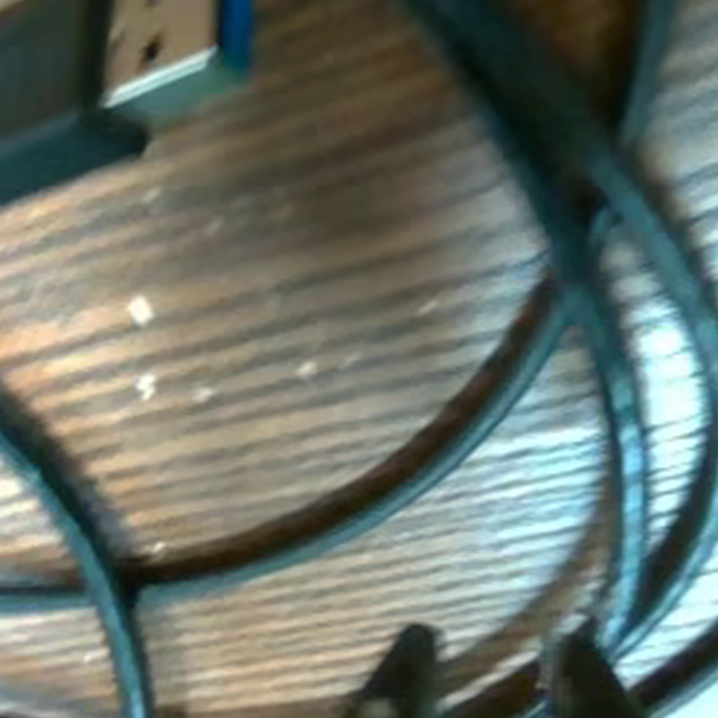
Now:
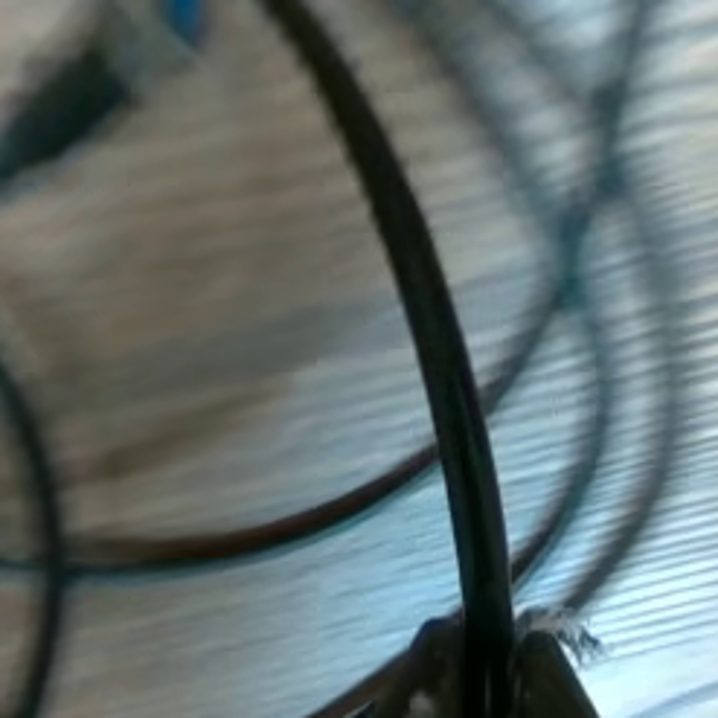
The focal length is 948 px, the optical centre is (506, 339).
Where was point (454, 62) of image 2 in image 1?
out of view
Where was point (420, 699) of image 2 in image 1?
on the gripper
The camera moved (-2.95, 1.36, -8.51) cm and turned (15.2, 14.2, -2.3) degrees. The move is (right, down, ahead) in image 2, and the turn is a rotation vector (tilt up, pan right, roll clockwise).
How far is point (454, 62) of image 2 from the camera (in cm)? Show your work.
Same point in image 1: out of view, so can't triangulate
Depth by eye ≈ 16.2 cm
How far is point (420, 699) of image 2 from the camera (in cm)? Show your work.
Same point in image 1: it moves with the camera, so can't triangulate
Depth by eye ≈ 7.5 cm
